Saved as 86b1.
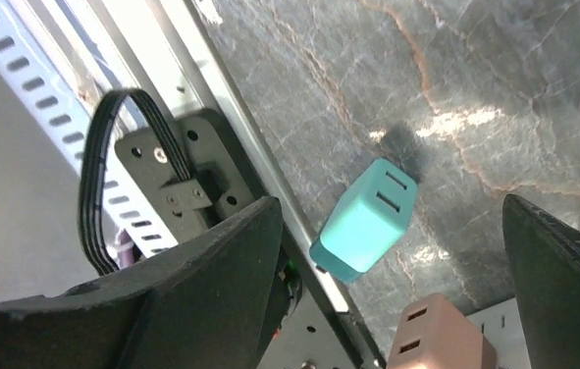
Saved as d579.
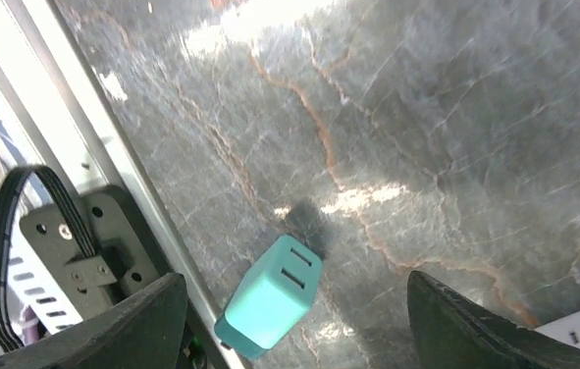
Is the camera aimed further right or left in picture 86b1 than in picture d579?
left

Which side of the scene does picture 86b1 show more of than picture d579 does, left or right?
left

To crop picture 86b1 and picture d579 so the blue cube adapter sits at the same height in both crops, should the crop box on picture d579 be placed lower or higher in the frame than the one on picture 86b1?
lower

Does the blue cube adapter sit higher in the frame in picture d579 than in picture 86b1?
no

